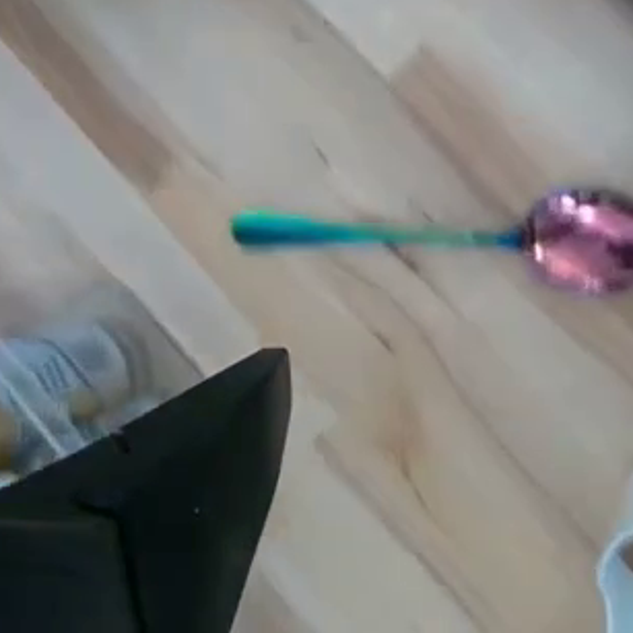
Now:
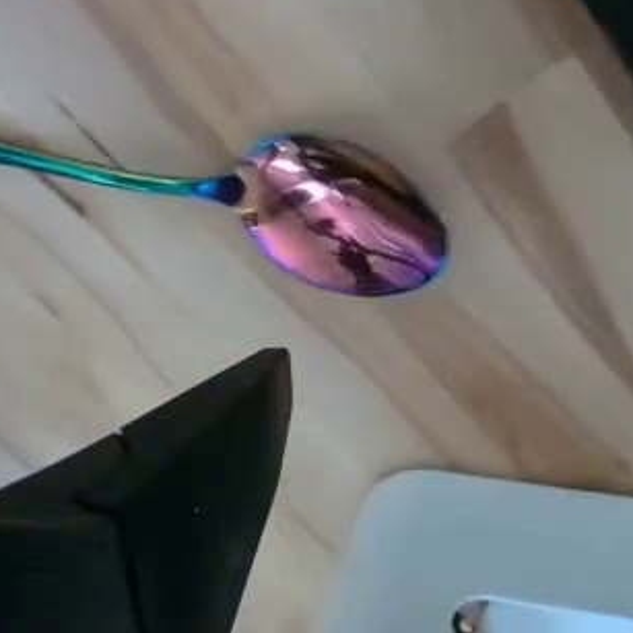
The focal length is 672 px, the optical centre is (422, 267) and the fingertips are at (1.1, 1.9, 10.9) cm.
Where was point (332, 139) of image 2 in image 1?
[584, 193]
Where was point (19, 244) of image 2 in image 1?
[371, 298]
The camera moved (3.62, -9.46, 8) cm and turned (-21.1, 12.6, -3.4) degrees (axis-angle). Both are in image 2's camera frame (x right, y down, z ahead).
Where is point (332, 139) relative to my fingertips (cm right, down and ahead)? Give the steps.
In image 1: (584, 193)
Lens distortion: small
Corrected for the turn = (584, 193) rotated by (21.1, -12.6, 3.4) degrees = (453, -68)
Disparity in y = -68 - 139 = -207 px
Pixels from centre = -68 - 267 = -335 px
Depth = (focal length × move down - pixels from centre × move ahead) / disparity = (672 × (-9.46) - (-335) × 8) / (-207) = (-6357.12 - (-2680)) / (-207) = -3677.12 / (-207) = 17.8 cm
Right of the camera = (x - centre x) × depth / focal length = (332 - 422) × 17.8 / 672 = -2.4 cm
Down from the camera = (y - centre y) × depth / focal length = (139 - 267) × 17.8 / 672 = -3.4 cm
Offset = (right, down, depth) - fingertips = (-2.4, -3.4, 17.8) - (1.1, 1.9, 10.9) = (-3.5, -5.3, 6.9) cm
Between the fingers? no
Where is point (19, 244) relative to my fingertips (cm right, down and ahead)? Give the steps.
In image 1: (371, 298)
Lens distortion: small
Corrected for the turn = (371, 298) rotated by (21.1, -12.6, 3.4) degrees = (214, 29)
Disparity in y = 29 - 244 = -215 px
Pixels from centre = 29 - 267 = -238 px
Depth = (focal length × move down - pixels from centre × move ahead) / disparity = (672 × (-9.46) - (-238) × 8) / (-215) = (-6357.12 - (-1904)) / (-215) = -4453.12 / (-215) = 20.7 cm
Right of the camera = (x - centre x) × depth / focal length = (19 - 422) × 20.7 / 672 = -12.4 cm
Down from the camera = (y - centre y) × depth / focal length = (244 - 267) × 20.7 / 672 = -0.7 cm
Offset = (right, down, depth) - fingertips = (-12.4, -0.7, 20.7) - (1.1, 1.9, 10.9) = (-13.5, -2.6, 9.8) cm
Between the fingers? no
